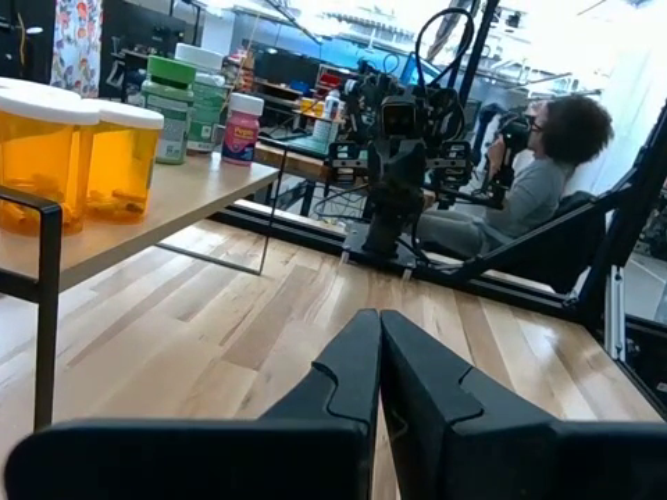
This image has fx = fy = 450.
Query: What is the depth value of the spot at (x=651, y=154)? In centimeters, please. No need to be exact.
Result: About 66 cm
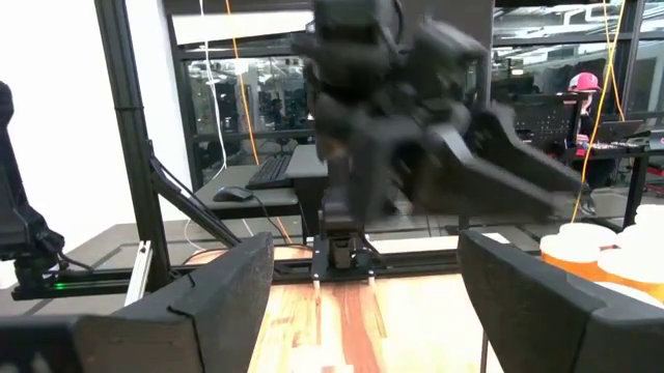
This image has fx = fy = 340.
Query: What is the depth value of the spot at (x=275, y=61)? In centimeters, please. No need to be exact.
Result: About 337 cm
